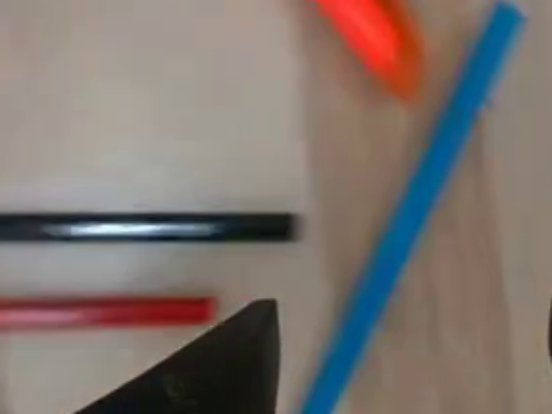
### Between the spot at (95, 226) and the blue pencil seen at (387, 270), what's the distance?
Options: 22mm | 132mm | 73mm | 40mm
73mm

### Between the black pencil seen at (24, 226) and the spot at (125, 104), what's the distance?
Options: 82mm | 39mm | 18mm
39mm

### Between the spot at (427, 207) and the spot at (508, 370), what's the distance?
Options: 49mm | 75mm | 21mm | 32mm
49mm

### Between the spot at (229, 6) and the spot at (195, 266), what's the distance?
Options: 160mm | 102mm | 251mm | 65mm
65mm

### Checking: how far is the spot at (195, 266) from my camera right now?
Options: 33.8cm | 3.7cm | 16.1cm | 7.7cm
16.1cm

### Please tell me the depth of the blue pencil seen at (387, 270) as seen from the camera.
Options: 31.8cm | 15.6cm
15.6cm

